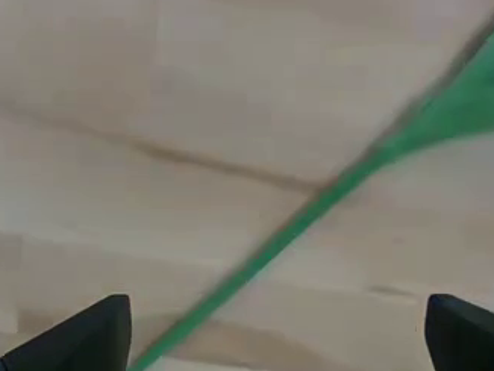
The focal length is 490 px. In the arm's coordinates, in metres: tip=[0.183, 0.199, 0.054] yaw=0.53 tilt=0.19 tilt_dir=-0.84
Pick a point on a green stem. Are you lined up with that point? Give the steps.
Green stem: at (315, 211)
Spot straight below the gripper: (267, 188)
Gap right in the image ≈ 0.017 m
Gap up in the image ≈ -0.009 m
Image right, in the arm's axes = (cos(yaw), sin(yaw)) = (cos(0.53), sin(0.53)) = (0.863, 0.506)
Image up, in the arm's axes = (-sin(yaw), cos(yaw)) = (-0.506, 0.863)
Move = gap right × image right + gap up × image up = 0.017 × (0.863, 0.506) + (-0.009) × (-0.506, 0.863) = (0.019, 0.001) m
New position = tip + move = (0.183, 0.199) + (0.019, 0.001) = (0.202, 0.200) m
Length of the move = √(0.019² + 0.001²) = 0.019 m
Lined up (within 0.02 m)? 0.019 < 0.02, so yes
